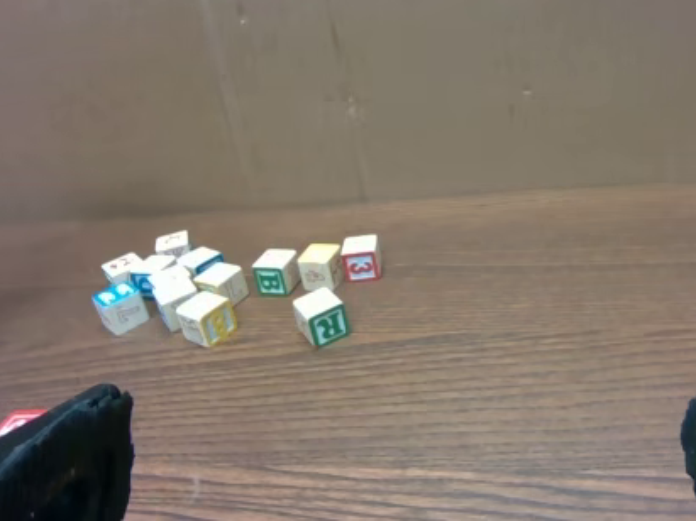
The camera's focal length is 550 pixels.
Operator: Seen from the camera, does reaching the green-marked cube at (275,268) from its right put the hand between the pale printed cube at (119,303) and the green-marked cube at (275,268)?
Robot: No.
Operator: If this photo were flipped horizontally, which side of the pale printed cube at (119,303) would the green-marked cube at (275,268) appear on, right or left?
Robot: Left.
